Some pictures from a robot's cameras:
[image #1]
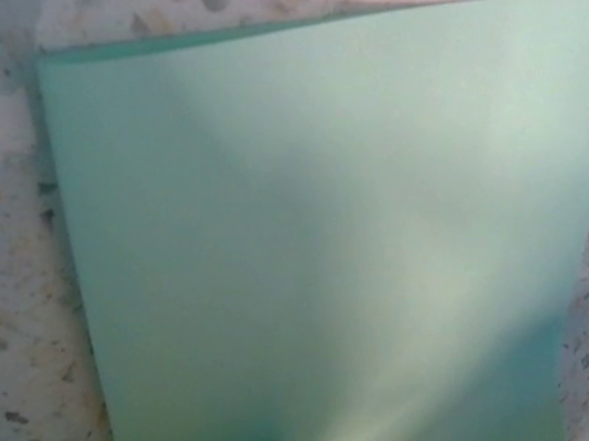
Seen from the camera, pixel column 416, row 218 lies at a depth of 8.8 cm.
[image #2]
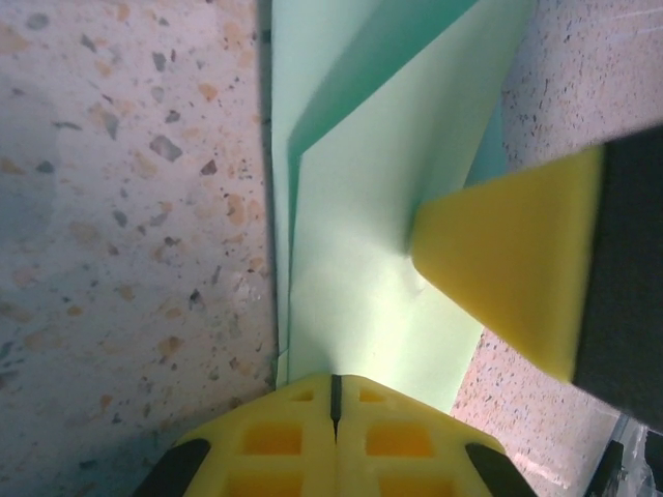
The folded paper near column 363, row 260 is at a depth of 9.3 cm.
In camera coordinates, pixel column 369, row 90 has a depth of 8.8 cm.
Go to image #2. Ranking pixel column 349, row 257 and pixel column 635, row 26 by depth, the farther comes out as pixel column 635, row 26.
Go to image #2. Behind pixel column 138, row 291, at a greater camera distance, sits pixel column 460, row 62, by 3.6 cm.
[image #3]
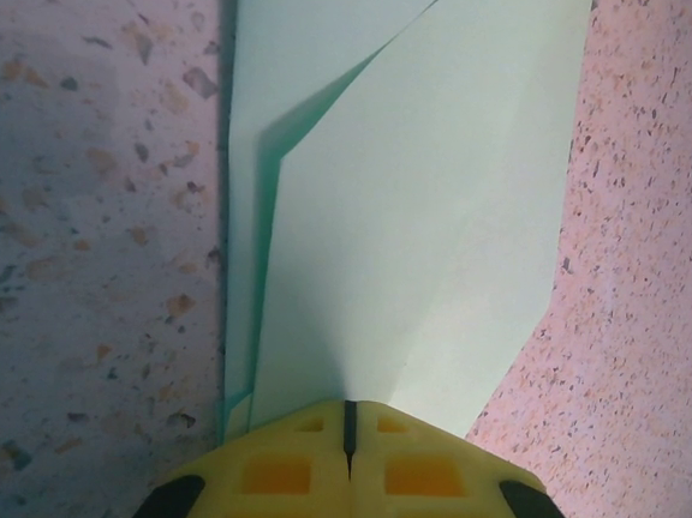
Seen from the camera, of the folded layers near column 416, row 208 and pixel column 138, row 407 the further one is the folded layers near column 416, row 208.
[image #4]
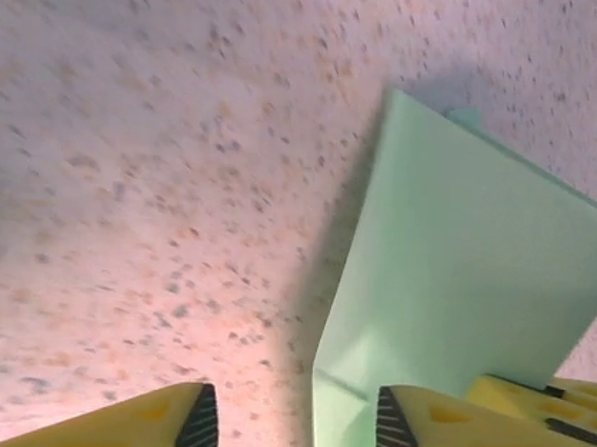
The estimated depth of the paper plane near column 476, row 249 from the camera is 16.3 cm.
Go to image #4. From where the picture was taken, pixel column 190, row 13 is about 13.3 cm away.
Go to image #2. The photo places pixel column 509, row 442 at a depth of 19.4 cm.
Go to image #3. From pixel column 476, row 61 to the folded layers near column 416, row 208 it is 3.3 cm.
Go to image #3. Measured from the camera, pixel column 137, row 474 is 7.3 cm away.
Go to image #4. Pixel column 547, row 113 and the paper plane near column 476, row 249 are 11.8 cm apart.
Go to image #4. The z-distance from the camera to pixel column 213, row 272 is 14.9 cm.
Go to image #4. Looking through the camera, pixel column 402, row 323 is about 17.6 cm away.
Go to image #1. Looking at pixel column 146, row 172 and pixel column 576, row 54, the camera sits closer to pixel column 146, row 172.
